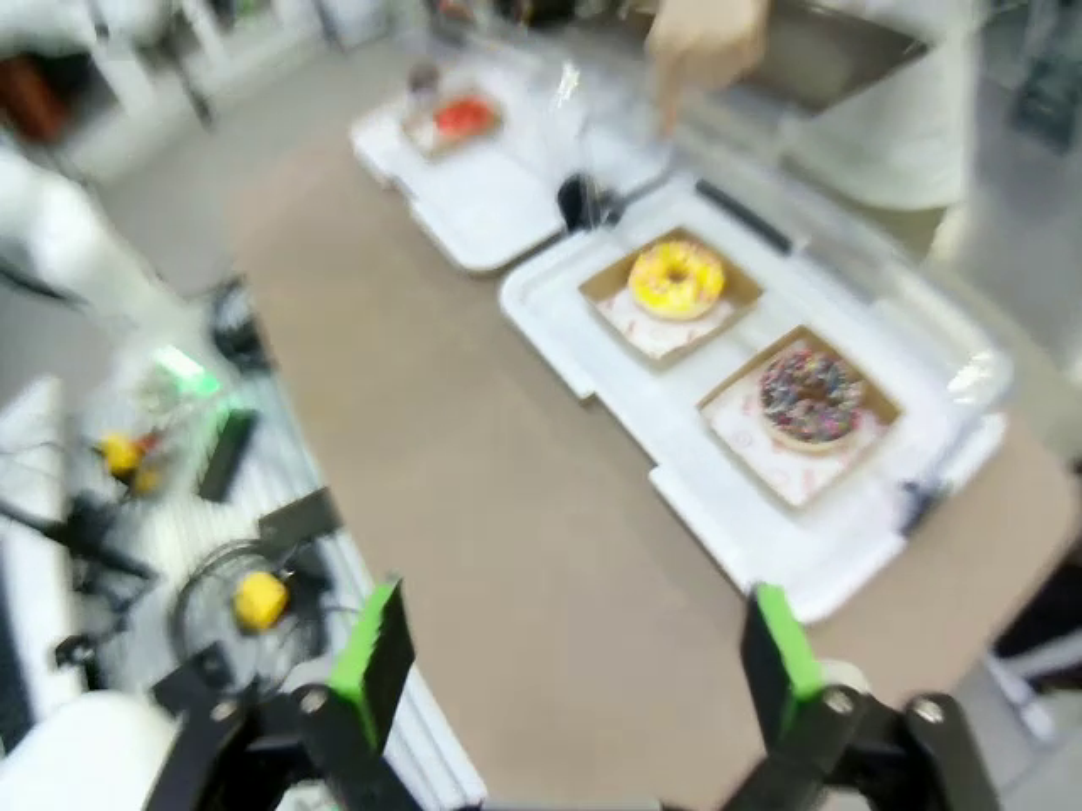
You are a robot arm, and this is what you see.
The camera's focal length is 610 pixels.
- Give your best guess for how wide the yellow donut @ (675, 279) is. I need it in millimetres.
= 95
